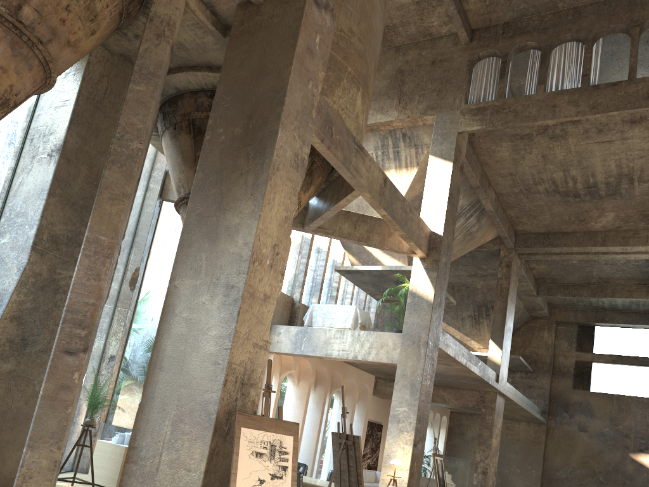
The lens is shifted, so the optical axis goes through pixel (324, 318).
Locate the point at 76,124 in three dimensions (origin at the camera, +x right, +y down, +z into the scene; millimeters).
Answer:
(-3472, -2716, 7793)

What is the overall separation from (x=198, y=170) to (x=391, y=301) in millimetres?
12535

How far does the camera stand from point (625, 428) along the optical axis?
2425cm

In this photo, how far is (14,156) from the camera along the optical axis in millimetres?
32249

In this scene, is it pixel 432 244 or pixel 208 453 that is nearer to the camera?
pixel 208 453

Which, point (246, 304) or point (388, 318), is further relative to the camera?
point (388, 318)

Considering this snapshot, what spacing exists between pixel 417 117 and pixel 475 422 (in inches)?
691

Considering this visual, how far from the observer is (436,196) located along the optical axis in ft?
41.6

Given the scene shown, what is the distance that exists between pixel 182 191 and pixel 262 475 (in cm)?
580

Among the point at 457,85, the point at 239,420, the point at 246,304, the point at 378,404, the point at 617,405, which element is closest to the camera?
the point at 239,420

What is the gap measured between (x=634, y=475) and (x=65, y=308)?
24.8m

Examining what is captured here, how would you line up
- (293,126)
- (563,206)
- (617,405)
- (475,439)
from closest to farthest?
(293,126)
(563,206)
(617,405)
(475,439)

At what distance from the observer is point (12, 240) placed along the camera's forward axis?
7609 mm

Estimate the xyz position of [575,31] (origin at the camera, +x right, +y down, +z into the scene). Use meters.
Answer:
(5.45, -6.25, 12.11)

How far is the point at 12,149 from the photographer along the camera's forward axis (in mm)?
40817

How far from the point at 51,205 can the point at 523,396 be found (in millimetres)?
19040

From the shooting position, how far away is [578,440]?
25.0 m

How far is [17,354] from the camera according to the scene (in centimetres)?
756

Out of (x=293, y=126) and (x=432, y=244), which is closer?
(x=293, y=126)

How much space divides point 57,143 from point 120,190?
2.44m

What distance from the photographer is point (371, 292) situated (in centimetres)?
1768

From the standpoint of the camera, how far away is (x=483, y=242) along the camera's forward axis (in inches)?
745

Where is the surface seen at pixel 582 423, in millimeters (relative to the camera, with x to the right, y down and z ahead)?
(11651, 4708, 25127)
